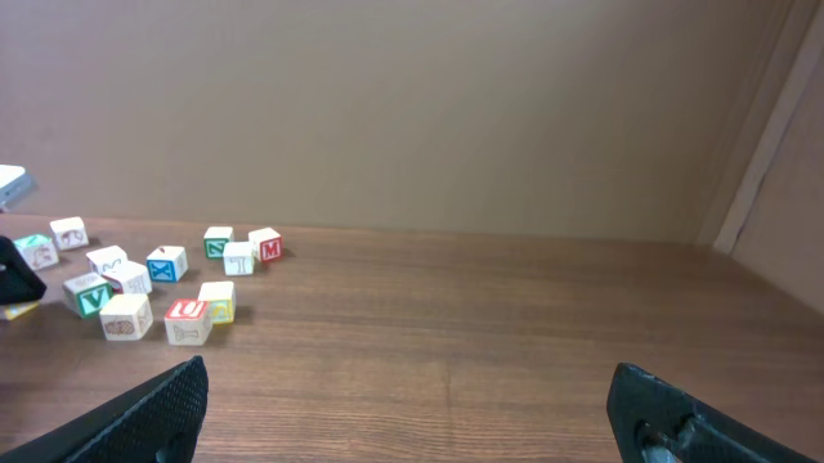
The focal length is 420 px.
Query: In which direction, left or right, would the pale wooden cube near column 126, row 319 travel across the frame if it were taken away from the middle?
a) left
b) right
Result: a
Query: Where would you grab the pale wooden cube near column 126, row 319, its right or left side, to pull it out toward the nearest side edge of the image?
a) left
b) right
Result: a
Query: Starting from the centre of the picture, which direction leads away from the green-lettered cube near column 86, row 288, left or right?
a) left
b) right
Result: b
